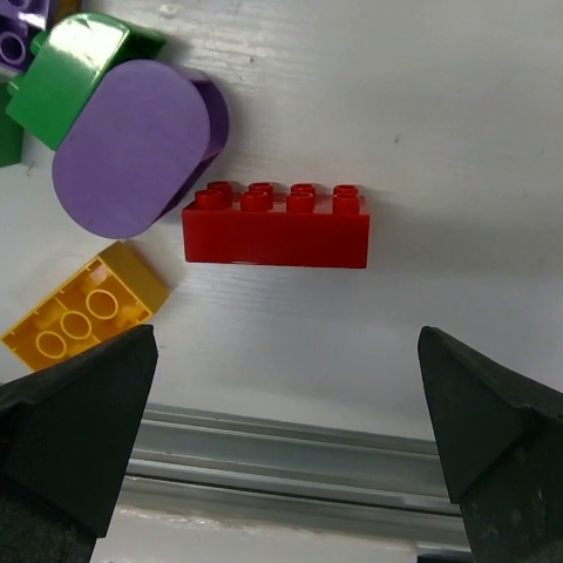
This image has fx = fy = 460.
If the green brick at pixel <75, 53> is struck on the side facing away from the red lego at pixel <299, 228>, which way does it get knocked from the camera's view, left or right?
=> right
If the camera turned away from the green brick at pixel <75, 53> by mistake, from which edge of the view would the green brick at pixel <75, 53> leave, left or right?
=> left
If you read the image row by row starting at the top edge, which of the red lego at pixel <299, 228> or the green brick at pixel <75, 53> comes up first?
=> the green brick
